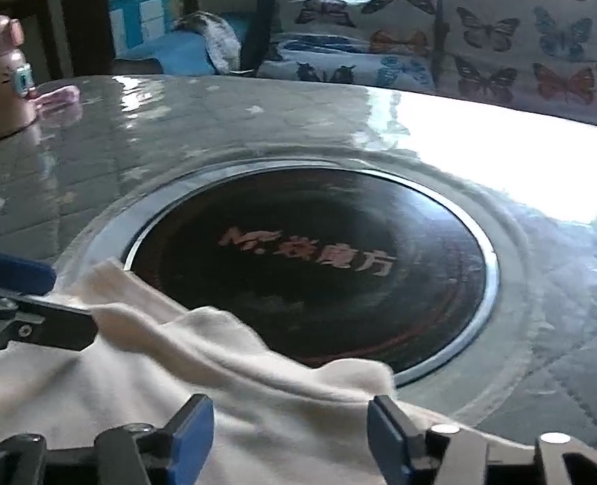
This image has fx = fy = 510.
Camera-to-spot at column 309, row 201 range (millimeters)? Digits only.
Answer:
377
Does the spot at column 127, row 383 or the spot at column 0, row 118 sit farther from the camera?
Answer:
spot at column 0, row 118
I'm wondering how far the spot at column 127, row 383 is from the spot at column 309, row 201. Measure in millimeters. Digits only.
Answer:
213
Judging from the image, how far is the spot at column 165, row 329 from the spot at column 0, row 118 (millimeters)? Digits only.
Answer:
479
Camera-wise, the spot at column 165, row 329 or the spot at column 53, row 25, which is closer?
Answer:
spot at column 165, row 329
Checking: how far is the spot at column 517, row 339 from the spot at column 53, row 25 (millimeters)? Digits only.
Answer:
2900
